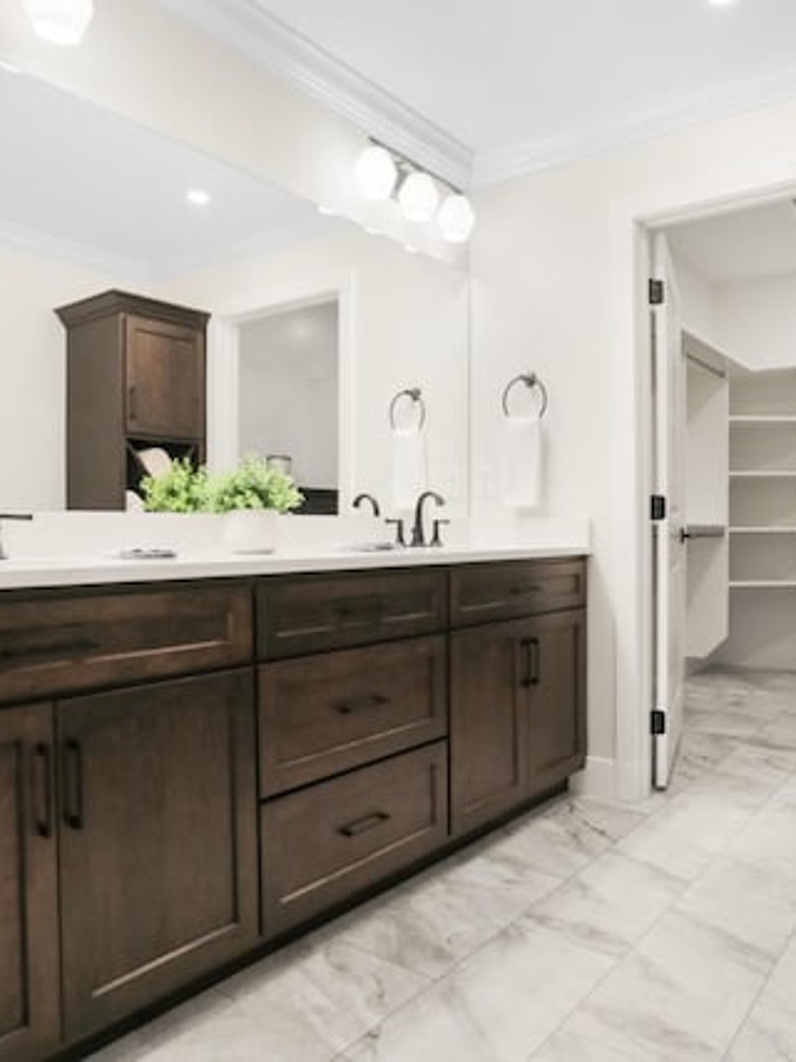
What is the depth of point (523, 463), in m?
2.979
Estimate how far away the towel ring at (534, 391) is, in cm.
300.6
